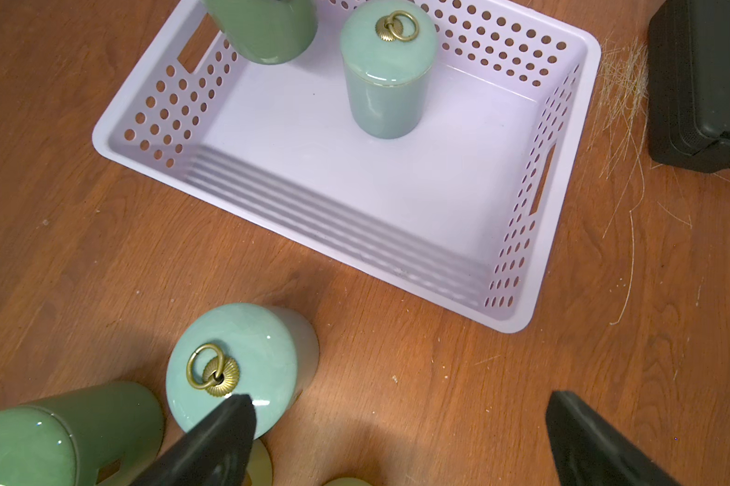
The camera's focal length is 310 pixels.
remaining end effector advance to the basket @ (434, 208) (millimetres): 228
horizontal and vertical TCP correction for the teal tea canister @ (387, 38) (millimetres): left 14, then up 108
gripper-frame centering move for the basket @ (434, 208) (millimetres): right 28, then down 28
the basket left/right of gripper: right
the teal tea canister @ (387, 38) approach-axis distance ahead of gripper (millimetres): 217
